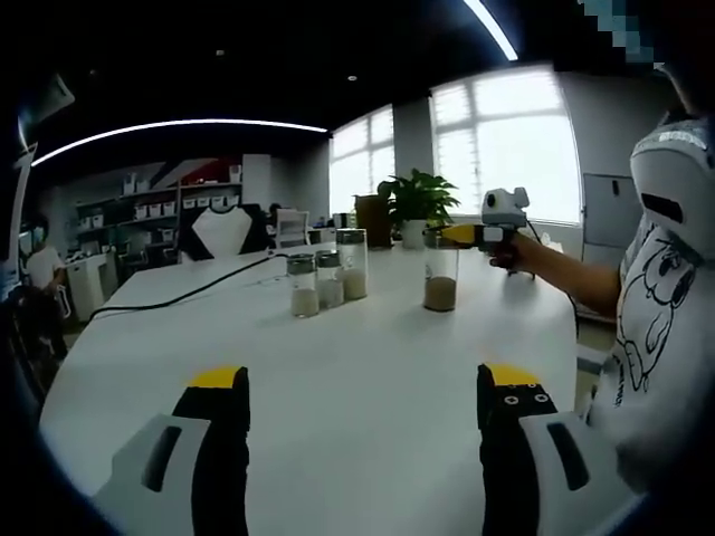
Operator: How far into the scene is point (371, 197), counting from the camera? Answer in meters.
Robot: 1.131
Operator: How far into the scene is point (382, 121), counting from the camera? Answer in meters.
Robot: 3.218
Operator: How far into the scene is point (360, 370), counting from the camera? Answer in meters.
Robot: 0.215
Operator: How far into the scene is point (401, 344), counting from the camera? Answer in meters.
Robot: 0.263
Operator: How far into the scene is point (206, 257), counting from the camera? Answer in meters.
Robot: 0.926
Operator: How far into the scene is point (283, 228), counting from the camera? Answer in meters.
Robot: 3.007
